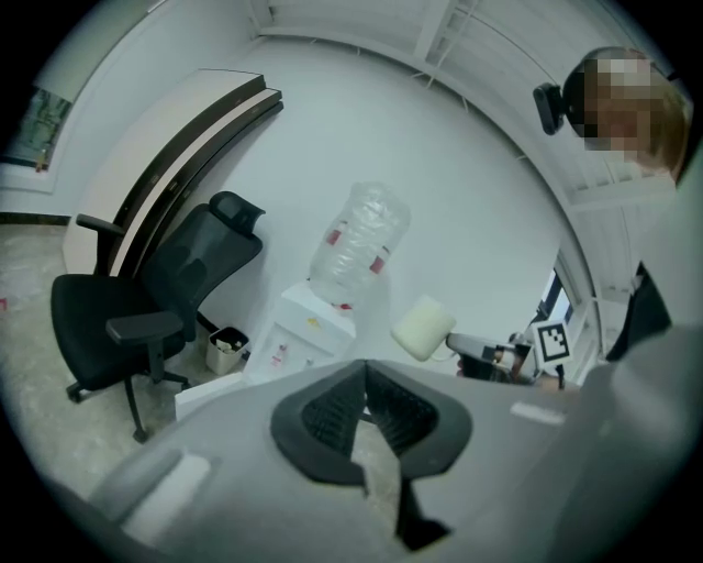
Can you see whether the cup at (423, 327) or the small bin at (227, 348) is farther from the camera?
the small bin
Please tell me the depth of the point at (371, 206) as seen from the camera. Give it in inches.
21.4 in
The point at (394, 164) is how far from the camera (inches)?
36.5 in
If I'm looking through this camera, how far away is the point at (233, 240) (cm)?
67.8 cm
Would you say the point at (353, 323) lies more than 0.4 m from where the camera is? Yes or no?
yes
